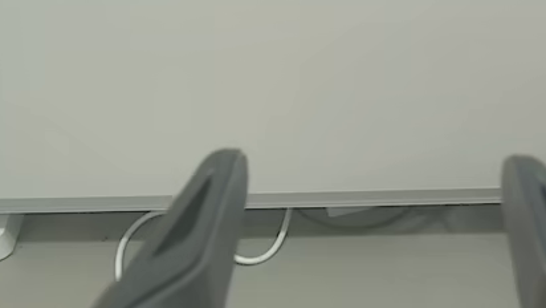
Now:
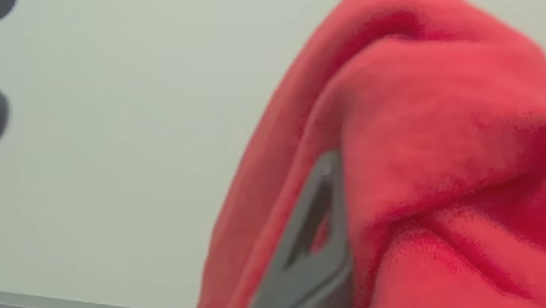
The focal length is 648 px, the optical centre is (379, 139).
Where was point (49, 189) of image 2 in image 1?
out of view
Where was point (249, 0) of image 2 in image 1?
out of view
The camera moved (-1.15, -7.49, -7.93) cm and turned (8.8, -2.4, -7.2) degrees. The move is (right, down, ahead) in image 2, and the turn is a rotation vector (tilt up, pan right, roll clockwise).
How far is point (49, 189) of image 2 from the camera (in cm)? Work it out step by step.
In image 1: out of view, so can't triangulate
Depth by eye ~ 74.8 cm
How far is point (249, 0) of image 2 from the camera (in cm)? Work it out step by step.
In image 1: out of view, so can't triangulate
Depth by eye ~ 63.0 cm
